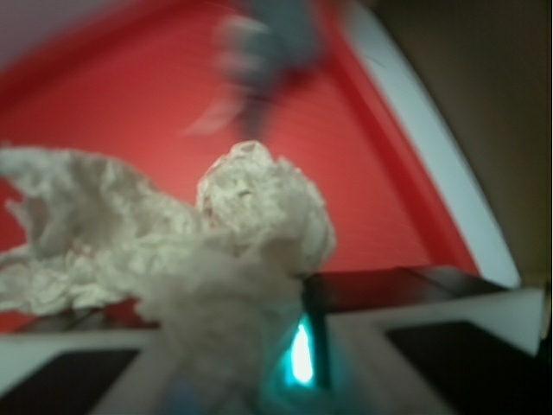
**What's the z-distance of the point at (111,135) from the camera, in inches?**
7.0 in

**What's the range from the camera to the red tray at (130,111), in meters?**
0.179 m

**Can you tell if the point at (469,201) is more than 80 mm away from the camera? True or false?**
True

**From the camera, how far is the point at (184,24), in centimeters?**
18.5 cm

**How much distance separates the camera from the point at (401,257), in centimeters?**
18.1 cm

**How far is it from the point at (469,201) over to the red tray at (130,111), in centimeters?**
23.8 cm

